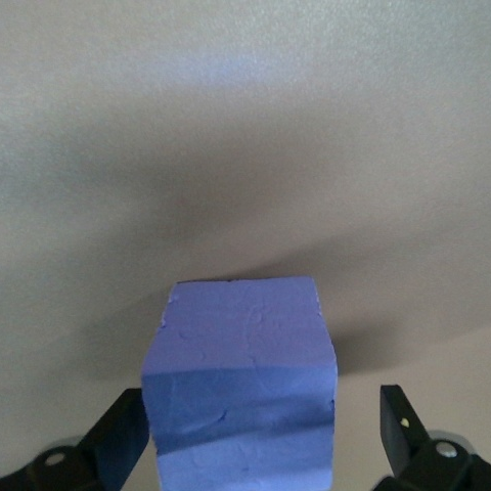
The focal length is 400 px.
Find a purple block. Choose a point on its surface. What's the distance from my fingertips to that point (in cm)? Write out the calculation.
Where the fingertips would meet: at (264, 391), depth ≈ 16.4 cm
Purple block: at (239, 365), depth ≈ 11.3 cm
Ahead = object depth - fingertip depth = 11.3 - 16.4 = -5.1 cm
Right of the fingertips ≈ -0.4 cm
Down from the fingertips ≈ -2.6 cm
Distance = √(ahead² + right² + down²) = √((-5.1)² + (-0.4)² + (-2.6)²) = 5.7 cm
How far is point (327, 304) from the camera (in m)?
0.170
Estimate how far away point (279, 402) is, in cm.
11.5
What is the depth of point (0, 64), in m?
0.126
